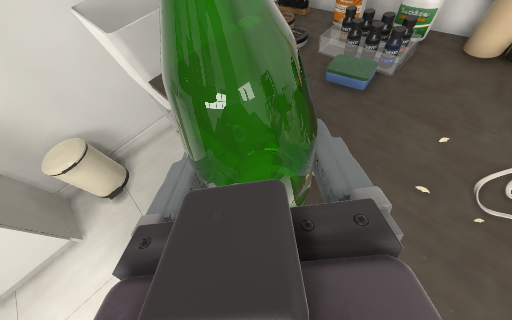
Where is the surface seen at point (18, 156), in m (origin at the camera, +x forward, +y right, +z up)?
(1.075, -1.334, 0.020)

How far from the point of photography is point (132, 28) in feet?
1.99

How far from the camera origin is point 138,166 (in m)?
1.43

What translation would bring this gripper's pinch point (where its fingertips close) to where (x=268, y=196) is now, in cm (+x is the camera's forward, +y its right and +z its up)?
(-10.6, 0.3, -2.3)

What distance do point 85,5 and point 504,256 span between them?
150.5 centimetres

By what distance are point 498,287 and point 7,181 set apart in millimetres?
1863

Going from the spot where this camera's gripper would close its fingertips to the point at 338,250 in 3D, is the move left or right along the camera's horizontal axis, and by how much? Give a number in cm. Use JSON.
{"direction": "right", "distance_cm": 2.5}

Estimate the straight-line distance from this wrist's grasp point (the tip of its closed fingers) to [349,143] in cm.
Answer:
27.3

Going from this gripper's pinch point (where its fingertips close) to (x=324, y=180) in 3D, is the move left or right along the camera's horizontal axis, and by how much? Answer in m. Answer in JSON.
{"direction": "right", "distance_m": 0.042}

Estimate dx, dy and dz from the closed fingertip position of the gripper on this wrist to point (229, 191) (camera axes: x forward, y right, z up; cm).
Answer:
(-10.2, -0.8, -2.3)

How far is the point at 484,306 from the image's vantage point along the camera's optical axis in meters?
0.22

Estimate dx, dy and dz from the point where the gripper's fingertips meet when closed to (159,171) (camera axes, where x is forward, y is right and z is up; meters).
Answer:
(1.213, -0.692, -0.096)

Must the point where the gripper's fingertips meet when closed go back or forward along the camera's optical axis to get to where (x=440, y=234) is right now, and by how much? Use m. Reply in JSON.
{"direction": "forward", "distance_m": 0.106}

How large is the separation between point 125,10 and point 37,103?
26.65 inches

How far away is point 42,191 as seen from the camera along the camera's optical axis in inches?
48.08

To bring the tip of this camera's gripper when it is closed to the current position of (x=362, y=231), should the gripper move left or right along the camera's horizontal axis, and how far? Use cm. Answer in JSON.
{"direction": "right", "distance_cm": 3.4}

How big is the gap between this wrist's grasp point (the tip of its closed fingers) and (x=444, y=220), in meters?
0.31

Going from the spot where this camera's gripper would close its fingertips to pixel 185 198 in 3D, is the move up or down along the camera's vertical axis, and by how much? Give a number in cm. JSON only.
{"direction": "down", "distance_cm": 2.5}

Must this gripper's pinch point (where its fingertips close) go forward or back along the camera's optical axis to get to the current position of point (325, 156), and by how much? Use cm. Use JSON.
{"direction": "back", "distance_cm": 4.9}

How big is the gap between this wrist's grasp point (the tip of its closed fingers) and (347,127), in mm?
296
